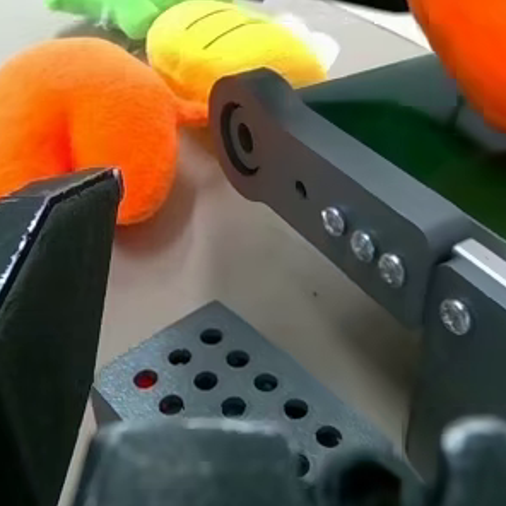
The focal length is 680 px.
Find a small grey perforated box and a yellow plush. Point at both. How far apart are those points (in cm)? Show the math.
Small grey perforated box: at (207, 366), depth ≈ 16.8 cm
Yellow plush: at (202, 41), depth ≈ 31.3 cm
Offset across the image ≈ 10.8 cm
Depth offset = 31.3 − 16.8 = 14.5 cm
Straight-line distance = √(offset across the image² + depth offset²) = √(10.8² + 14.5²) = 18.1 cm
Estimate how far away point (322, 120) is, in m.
0.195
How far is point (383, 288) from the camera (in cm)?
17.5
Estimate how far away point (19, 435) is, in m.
0.063
